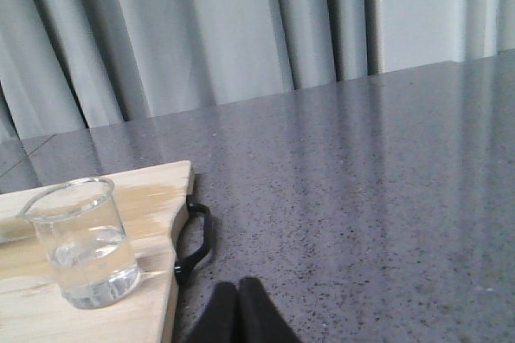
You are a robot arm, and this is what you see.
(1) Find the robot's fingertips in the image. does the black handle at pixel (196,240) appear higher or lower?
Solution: higher
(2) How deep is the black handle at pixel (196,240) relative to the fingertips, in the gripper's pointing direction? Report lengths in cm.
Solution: 18.8
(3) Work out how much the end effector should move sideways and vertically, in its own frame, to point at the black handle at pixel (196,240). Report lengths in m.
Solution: left: 0.032, down: 0.073
